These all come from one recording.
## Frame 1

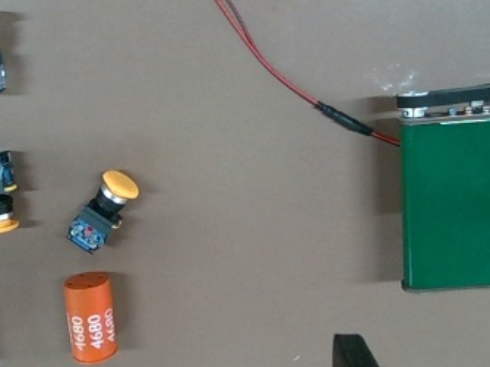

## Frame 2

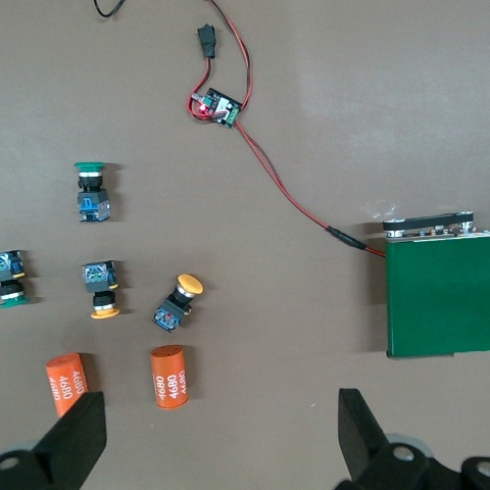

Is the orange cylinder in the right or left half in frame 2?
left

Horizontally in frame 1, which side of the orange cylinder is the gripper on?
right

